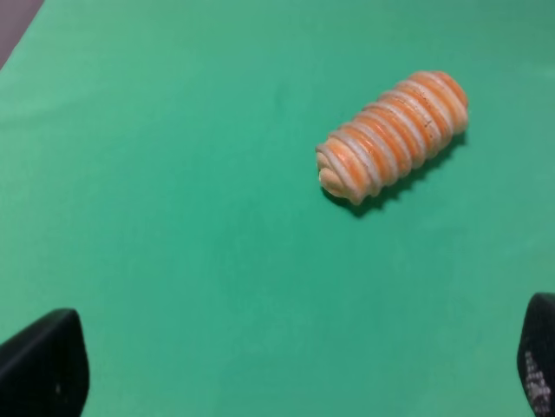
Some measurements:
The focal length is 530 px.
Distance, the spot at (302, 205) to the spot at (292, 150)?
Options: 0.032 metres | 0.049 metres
0.049 metres
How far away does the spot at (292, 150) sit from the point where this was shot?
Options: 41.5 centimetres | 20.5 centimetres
41.5 centimetres
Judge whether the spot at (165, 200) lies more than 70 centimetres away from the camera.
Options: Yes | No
No
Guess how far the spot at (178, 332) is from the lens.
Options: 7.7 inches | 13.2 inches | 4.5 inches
13.2 inches
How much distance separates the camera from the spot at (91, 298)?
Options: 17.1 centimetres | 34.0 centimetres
34.0 centimetres
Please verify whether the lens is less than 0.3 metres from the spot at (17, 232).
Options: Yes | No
No
